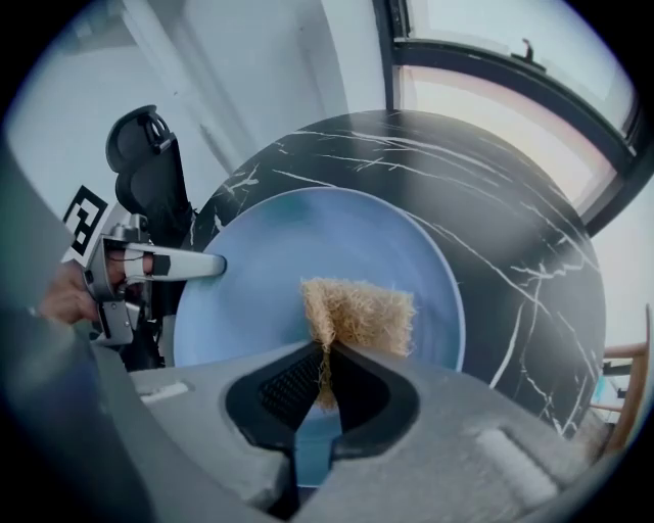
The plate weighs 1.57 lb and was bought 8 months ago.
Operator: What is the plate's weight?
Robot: 1.57 lb
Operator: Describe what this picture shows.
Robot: A gripper holds a tan, fibrous scrubber over a blue plate on a round black table with white veins, while another gripper at the left reaches the plate's edge.
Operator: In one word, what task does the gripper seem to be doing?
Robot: Cleaning
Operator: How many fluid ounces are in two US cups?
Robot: Two US cups hold 16 fluid ounces.
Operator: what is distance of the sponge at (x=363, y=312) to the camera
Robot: about 9.9 centimeters
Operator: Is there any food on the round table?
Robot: No, there's no food.
